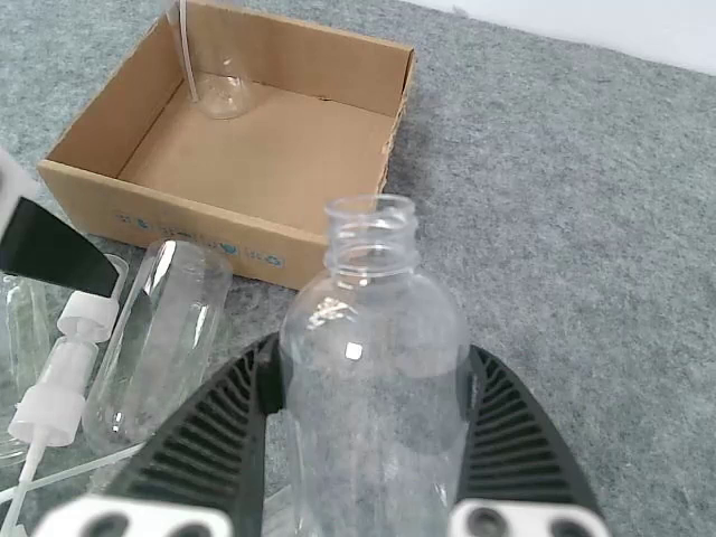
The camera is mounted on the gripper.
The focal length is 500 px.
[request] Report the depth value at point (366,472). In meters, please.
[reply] 0.118 meters
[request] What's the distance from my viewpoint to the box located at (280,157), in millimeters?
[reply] 335 millimeters
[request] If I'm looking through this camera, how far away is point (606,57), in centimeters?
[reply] 42.5 centimeters
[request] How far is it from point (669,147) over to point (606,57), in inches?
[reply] 4.1 inches
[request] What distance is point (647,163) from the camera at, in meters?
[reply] 0.362 meters
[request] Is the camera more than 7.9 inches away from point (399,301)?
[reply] No
